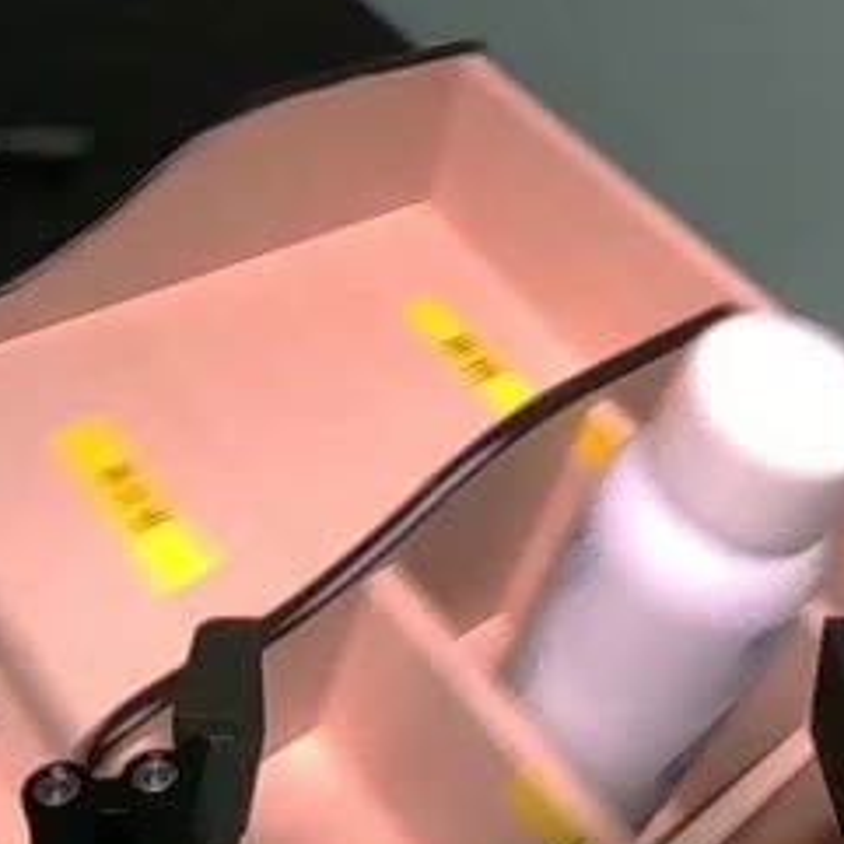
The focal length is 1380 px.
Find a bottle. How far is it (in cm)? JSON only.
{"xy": [691, 562], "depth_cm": 23.4}
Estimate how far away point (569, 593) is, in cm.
25.7
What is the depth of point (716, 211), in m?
0.553
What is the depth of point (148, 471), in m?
0.314
